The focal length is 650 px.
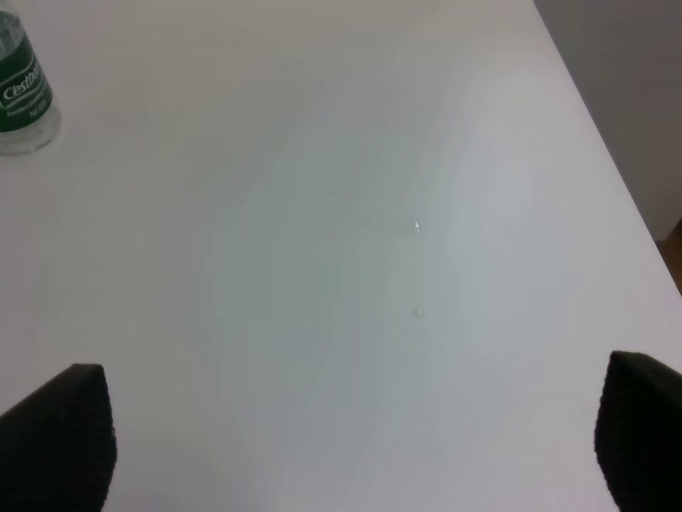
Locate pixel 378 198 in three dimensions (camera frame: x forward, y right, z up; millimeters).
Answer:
(411, 22, 37)

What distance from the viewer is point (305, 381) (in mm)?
328

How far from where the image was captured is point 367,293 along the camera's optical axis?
366mm

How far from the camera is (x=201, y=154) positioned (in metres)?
0.417

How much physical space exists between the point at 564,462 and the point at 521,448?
2.1 centimetres

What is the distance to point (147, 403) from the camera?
0.312m

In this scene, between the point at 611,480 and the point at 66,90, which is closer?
the point at 611,480

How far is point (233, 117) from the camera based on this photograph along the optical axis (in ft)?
1.446

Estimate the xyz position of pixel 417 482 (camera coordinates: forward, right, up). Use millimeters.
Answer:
(304, 34, -105)

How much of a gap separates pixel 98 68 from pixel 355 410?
303mm

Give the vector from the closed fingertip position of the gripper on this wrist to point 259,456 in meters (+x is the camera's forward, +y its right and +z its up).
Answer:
(0.183, -0.041, -0.062)

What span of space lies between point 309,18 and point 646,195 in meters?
0.658

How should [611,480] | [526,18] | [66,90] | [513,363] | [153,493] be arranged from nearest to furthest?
[611,480] < [153,493] < [513,363] < [66,90] < [526,18]

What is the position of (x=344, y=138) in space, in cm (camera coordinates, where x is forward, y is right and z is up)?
(44.2, 0.1, 8.1)

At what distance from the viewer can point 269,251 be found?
0.375 m

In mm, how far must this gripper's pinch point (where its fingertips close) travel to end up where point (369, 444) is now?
202

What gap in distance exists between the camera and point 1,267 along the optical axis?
348mm

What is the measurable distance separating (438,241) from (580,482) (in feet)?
0.503

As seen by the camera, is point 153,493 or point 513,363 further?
point 513,363

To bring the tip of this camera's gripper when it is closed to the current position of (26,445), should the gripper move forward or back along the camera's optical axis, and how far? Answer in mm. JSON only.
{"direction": "back", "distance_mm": 30}

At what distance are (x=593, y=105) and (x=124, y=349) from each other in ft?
2.194

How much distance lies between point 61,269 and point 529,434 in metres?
0.259

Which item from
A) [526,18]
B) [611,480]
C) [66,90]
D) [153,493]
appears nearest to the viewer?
[611,480]

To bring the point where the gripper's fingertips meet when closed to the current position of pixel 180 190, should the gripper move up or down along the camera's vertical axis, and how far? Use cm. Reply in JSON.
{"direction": "up", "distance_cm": 7.0}

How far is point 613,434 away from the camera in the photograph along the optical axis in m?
0.109

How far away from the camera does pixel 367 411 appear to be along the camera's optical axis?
1.058 ft

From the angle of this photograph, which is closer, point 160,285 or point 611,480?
point 611,480
